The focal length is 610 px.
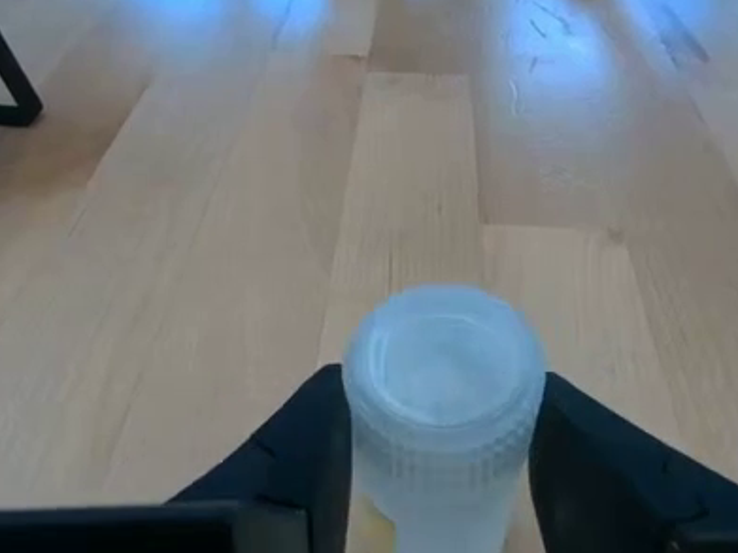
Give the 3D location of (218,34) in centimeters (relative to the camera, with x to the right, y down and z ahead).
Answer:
(-7.4, -11.9, 30.6)

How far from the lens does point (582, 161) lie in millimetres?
228

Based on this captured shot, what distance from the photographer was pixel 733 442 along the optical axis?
146mm

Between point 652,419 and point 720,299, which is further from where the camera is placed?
point 720,299

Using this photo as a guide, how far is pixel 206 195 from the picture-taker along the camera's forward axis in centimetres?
22.0

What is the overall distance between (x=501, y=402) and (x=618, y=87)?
22.3 centimetres

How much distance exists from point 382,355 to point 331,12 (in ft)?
0.906

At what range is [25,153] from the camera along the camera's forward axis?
24.0cm

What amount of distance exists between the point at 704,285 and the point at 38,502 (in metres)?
0.191

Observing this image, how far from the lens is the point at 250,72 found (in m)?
0.280

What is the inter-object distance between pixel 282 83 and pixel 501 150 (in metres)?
0.103

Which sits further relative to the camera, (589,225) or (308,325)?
(589,225)

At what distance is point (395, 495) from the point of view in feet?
0.319

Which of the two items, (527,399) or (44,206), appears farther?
(44,206)

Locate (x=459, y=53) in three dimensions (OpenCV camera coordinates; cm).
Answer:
(4.3, -10.5, 28.9)

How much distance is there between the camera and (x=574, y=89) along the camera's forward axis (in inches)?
10.39

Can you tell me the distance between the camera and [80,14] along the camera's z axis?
327 millimetres
